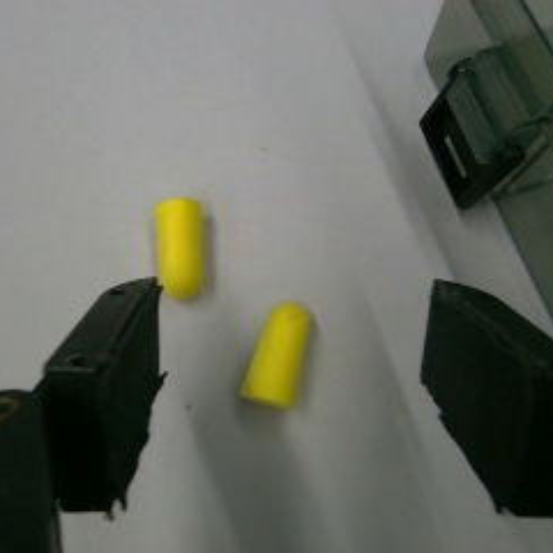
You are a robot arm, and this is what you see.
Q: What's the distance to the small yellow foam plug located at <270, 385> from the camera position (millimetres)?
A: 111
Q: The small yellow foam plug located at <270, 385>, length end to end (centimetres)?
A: 2.5
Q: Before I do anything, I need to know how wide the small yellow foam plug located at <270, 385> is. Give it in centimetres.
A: 1.1
